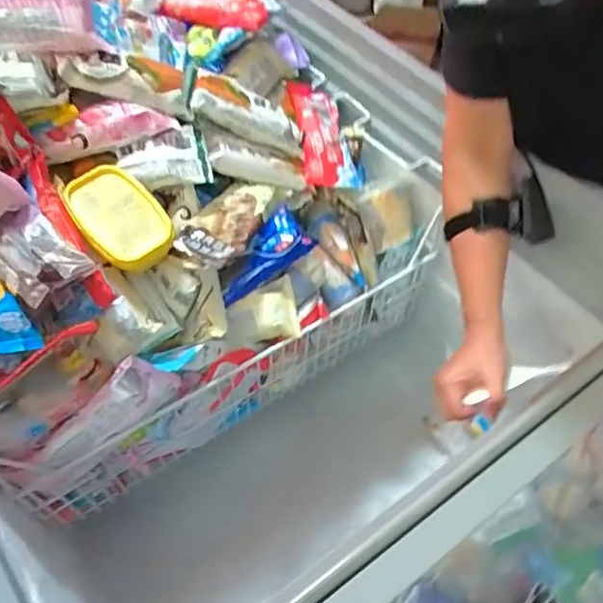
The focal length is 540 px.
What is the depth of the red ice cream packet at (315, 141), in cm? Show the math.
Edges: (308, 83), (330, 188)
Real size ≈ 14.7 cm
Apparent size = sqrt((330 - 308)^2 + (188 - 83)^2) = 107 px
Depth = focal length * real size / apparent size = 540 * 14.7 / 107 = 74.2 cm
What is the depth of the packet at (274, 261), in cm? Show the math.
Edges: (224, 302), (306, 233)
Real size ≈ 13.2 cm
Apparent size = sqrt((306 - 224)^2 + (302 - 233)^2) = 107 px
Depth = focal length * real size / apparent size = 540 * 13.2 / 107 = 66.6 cm
